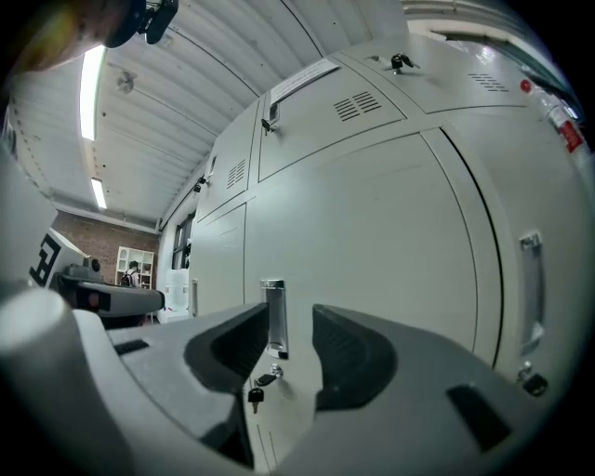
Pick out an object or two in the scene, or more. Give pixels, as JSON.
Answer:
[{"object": "handle", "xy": [272, 316]}]

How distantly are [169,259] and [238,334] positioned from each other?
13.052 ft

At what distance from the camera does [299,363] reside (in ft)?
0.46

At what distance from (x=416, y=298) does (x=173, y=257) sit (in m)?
4.08

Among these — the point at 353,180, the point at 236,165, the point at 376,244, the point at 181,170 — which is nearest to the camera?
the point at 376,244

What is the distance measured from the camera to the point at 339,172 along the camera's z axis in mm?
162

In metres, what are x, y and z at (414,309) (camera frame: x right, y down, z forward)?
(0.110, 0.063, 0.093)

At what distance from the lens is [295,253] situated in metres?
0.18

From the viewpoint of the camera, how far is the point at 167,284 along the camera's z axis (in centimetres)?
116.8

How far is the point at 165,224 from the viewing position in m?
3.01

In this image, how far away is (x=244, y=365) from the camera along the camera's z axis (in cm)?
6.5

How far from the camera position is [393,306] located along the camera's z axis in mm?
105

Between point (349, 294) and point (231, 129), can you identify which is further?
point (231, 129)

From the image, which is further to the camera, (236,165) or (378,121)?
(236,165)

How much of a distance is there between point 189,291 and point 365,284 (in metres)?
0.46

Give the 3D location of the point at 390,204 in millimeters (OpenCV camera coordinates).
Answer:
(101, -34, 123)

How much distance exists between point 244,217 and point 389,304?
0.25 meters

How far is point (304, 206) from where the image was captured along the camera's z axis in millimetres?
183
